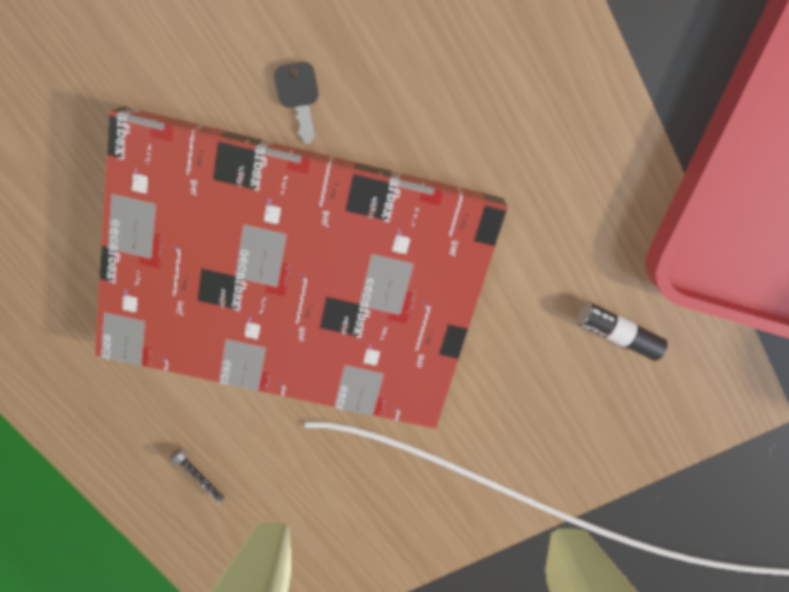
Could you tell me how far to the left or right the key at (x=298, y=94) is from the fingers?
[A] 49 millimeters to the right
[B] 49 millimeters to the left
B
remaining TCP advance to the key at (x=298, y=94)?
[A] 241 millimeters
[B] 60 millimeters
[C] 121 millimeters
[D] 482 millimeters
A
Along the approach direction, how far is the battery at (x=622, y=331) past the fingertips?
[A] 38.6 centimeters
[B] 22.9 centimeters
B
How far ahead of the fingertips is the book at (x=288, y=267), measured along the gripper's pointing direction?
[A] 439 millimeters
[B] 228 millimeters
B
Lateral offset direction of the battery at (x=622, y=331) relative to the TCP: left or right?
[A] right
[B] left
A
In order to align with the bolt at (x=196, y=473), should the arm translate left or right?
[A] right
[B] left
B
